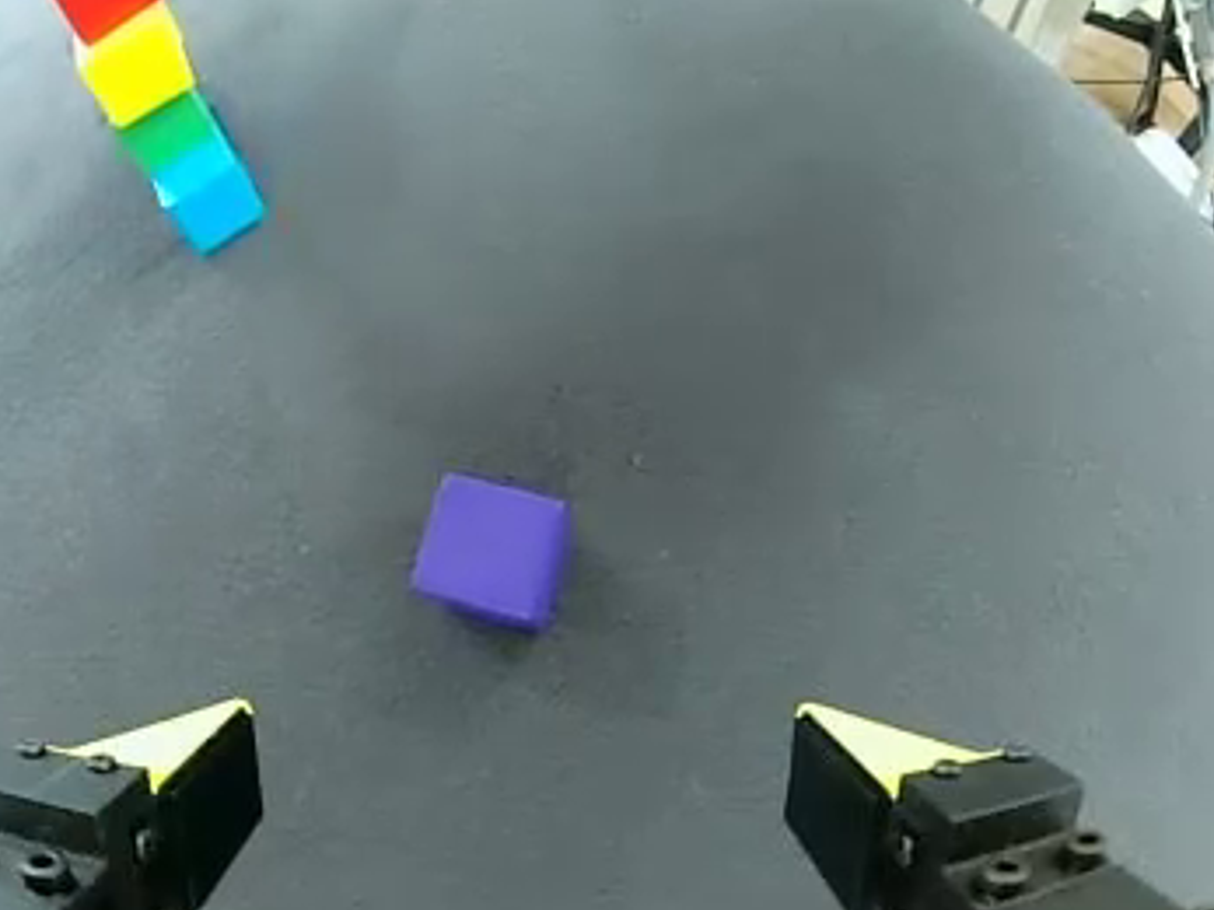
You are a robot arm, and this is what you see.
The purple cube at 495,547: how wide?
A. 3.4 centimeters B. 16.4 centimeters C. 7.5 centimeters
A.
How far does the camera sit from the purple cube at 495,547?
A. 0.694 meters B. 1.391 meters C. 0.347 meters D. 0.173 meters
D.
